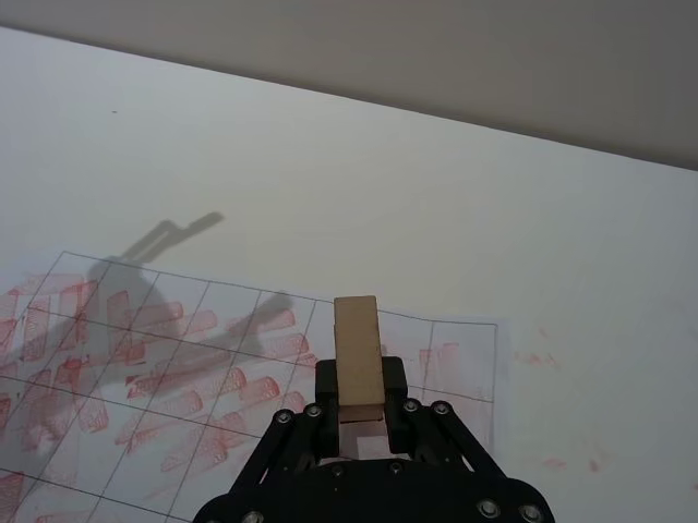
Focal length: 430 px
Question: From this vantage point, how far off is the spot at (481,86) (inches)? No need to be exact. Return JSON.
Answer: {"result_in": 12}

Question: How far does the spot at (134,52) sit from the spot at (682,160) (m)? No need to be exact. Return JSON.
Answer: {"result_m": 0.47}

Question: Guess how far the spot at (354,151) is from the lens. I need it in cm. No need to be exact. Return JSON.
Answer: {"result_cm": 31}

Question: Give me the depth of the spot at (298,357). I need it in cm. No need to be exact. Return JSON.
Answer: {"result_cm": 23}

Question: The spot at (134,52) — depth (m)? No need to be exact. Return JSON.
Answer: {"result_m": 0.41}

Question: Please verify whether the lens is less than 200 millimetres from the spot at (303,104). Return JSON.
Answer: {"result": false}

